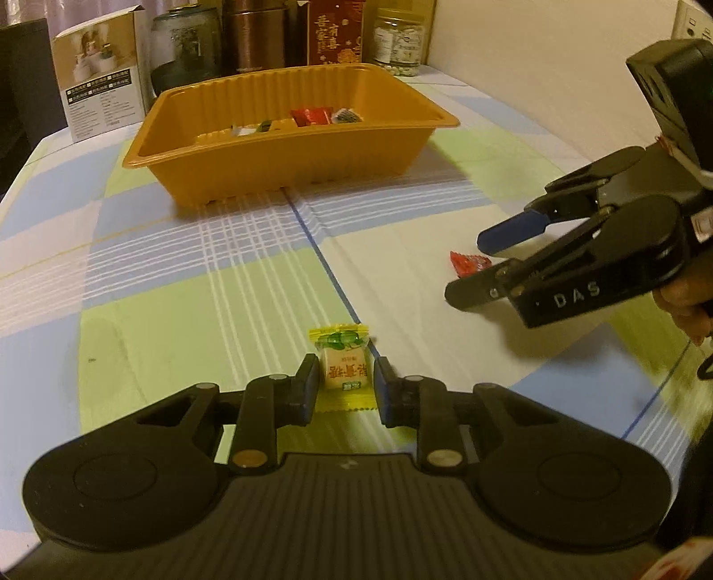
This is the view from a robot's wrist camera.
What's the distance from my viewpoint to the yellow candy at 342,366?
[A] 0.16 m
[B] 0.10 m
A
does the orange tray at 285,147 exceed 0.1 m in distance from the camera
[A] No
[B] Yes
B
0.15 m: is the spot at 92,127 farther than that from the camera?
[A] Yes
[B] No
A
Determine whether the spot at 593,72 is positioned farther from the camera than the spot at 208,240.
[A] Yes
[B] No
A
What's the depth to the spot at 65,292?
[A] 0.28 m
[B] 0.18 m
[C] 0.12 m
[D] 0.08 m
B
whats closer to the camera the spot at 220,176 or the spot at 374,11
[A] the spot at 220,176
[B] the spot at 374,11
A
What distance separates the spot at 265,157 from the camera?
[A] 0.15 m
[B] 0.23 m
B
